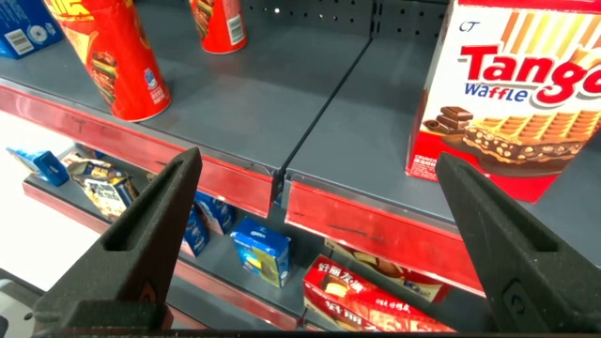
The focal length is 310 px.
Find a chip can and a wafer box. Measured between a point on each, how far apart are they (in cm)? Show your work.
Chip can: pixel (113, 56), depth ≈ 29.6 cm
Wafer box: pixel (507, 94), depth ≈ 19.3 cm
Gap in the image plane ≈ 31.8 cm
Depth gap = 29.6 - 19.3 = 10.3 cm
Straight-line distance = √(gap in the image plane² + depth gap²) = √(31.8² + 10.3²) = 33.4 cm
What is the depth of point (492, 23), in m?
0.169
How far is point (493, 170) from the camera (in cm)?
23.6
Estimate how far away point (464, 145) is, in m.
0.230
